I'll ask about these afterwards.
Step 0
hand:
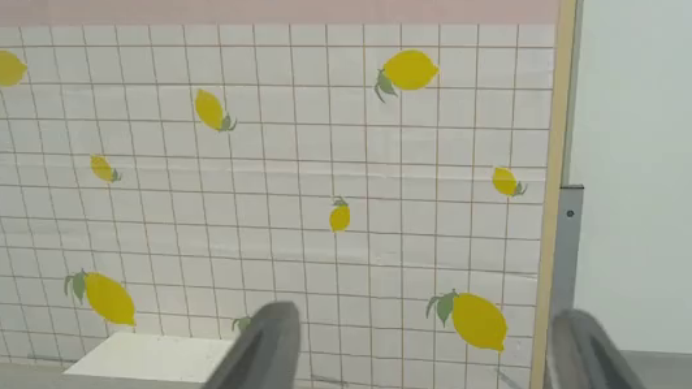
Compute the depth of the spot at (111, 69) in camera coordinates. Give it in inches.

37.2 inches.

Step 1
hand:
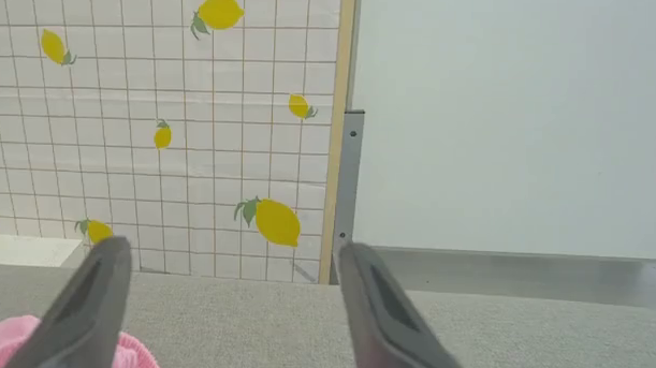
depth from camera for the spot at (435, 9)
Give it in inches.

38.9 inches.

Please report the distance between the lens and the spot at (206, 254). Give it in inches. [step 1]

37.7 inches.

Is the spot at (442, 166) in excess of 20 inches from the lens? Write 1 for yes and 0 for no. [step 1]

1

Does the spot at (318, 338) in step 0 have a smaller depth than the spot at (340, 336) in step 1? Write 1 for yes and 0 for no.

0

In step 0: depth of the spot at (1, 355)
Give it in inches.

44.3 inches.

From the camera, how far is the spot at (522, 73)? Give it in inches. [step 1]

40.8 inches.

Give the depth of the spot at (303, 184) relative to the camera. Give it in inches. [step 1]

36.0 inches.

